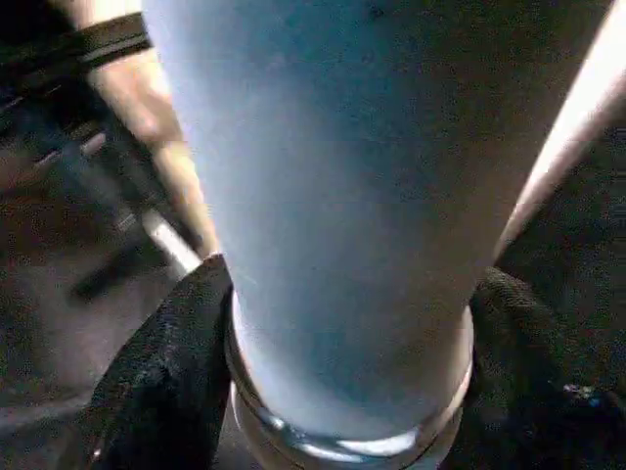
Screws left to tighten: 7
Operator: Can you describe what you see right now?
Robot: A big, smooth, pale bluish cylinder with a shiny ring at its lower end fills the middle of the view, with dark shapes on both sides and a blurry background.
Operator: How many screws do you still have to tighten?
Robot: 7 screws
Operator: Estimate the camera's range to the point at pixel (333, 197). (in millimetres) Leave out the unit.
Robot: 45
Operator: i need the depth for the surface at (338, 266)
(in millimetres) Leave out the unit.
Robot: 51
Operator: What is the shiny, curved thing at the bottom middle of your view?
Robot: A metallic-looking ring
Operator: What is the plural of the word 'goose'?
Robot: Geese
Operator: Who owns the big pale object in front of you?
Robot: I can't tell who owns it from a photo.
